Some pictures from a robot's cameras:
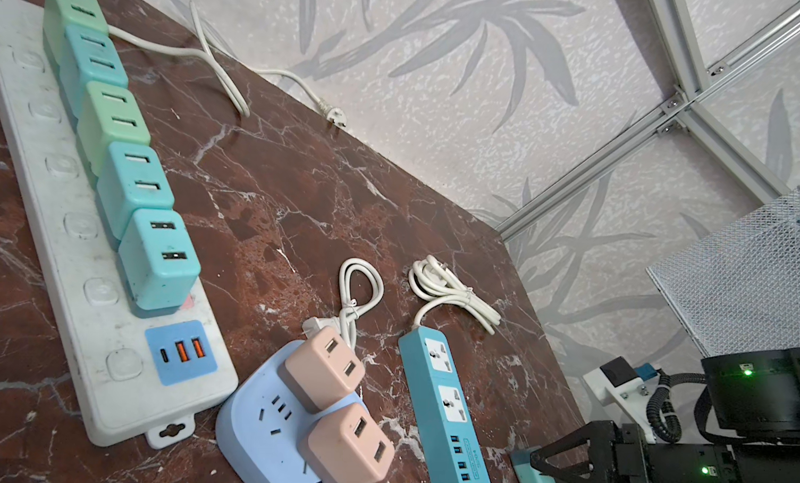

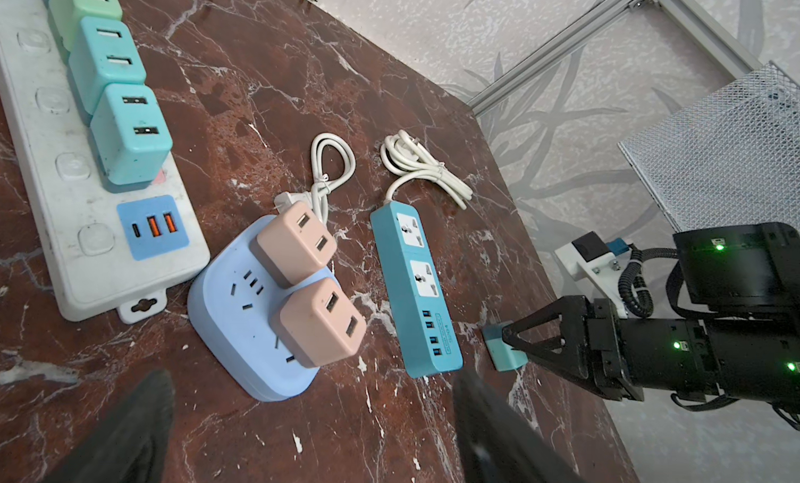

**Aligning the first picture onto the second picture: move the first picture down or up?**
up

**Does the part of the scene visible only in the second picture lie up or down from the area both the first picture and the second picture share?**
down

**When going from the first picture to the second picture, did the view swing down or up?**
down

